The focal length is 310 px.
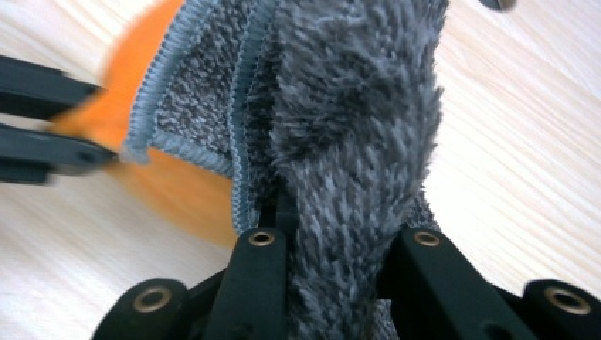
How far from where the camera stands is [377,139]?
0.07 metres

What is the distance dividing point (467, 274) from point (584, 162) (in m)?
0.28

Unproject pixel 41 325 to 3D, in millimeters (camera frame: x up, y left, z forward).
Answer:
(-77, 127, 151)

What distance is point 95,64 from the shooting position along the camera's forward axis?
19.2 centimetres

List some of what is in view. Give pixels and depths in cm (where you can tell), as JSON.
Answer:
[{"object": "orange plush", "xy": [169, 184]}, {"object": "grey fluffy cloth", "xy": [339, 121], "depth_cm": 7.2}]

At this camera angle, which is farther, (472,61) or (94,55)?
(472,61)

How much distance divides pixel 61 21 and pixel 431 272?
0.25m

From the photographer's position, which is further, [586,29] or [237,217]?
[586,29]

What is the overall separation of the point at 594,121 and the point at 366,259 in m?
0.32

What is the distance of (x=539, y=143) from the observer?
24.6 centimetres

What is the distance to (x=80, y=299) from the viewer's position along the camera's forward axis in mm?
157

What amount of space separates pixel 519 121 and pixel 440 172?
0.304 ft

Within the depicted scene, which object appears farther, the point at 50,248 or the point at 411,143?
the point at 50,248

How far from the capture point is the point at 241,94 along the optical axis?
3.27 inches

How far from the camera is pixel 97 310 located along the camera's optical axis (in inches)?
6.18

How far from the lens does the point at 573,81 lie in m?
0.27

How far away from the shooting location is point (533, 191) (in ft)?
0.76

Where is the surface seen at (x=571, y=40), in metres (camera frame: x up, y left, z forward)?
(0.122, -0.256, 0.288)
